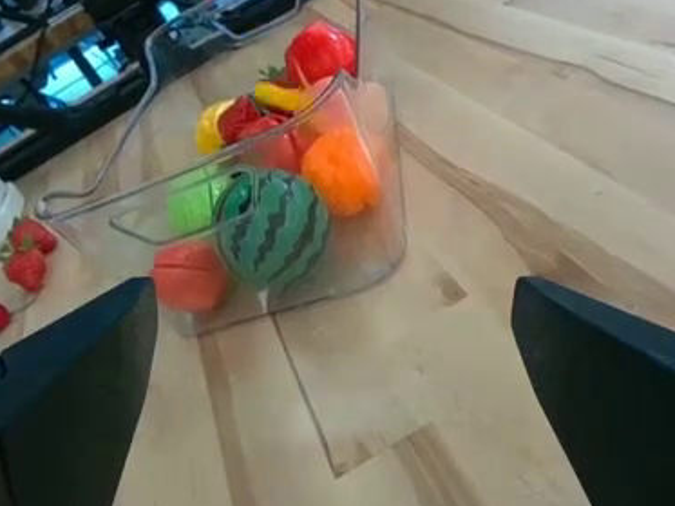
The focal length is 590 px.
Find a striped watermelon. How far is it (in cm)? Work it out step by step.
Location: (272, 243)
Endpoints: (272, 170), (272, 286)
Apparent size = 286 − 170 = 116 px
Actual size ≈ 5.8 cm
Distance from the camera = focal length × actual size ÷ apparent size = 590 × 5.8 ÷ 116 = 29.5 cm
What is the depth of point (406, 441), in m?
0.23
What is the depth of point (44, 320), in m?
0.42
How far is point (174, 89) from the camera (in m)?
0.69
